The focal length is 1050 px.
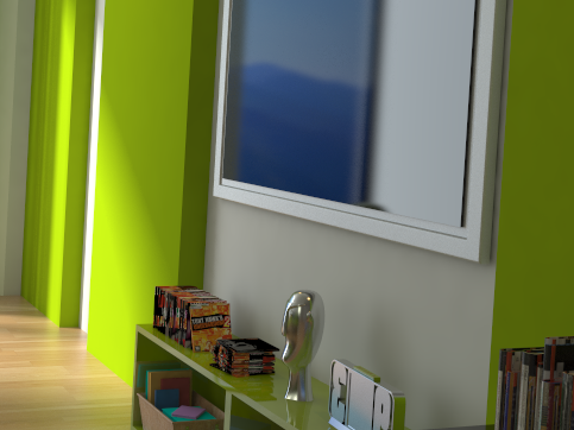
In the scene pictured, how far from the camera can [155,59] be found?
4.13 m

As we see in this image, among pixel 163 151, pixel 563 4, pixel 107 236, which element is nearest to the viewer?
pixel 563 4

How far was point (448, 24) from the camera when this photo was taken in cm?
252

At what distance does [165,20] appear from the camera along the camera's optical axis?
159 inches

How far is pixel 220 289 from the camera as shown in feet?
12.4

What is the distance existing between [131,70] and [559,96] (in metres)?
2.62

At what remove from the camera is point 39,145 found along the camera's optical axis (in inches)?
228

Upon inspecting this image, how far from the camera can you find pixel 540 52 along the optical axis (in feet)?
7.00

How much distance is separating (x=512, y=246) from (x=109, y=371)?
8.91ft

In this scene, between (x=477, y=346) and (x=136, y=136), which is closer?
(x=477, y=346)

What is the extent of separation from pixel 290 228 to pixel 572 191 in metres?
1.36

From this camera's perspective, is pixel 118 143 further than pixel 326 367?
Yes

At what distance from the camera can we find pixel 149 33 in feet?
13.8

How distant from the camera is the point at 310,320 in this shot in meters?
2.86

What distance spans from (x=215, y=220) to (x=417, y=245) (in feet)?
4.37

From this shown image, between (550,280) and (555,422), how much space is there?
457 millimetres

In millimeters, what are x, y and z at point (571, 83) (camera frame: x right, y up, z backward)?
(542, 253, -2056)

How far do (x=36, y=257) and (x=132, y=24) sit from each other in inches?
75.3

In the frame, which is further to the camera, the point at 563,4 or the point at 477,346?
the point at 477,346

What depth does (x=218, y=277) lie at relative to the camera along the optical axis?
380 cm

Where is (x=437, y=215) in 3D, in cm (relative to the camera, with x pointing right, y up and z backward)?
(36, 0, -256)

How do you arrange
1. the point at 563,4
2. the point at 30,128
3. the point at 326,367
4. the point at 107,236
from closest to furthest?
the point at 563,4 < the point at 326,367 < the point at 107,236 < the point at 30,128

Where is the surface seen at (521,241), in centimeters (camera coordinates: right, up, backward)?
(47, -5, -219)
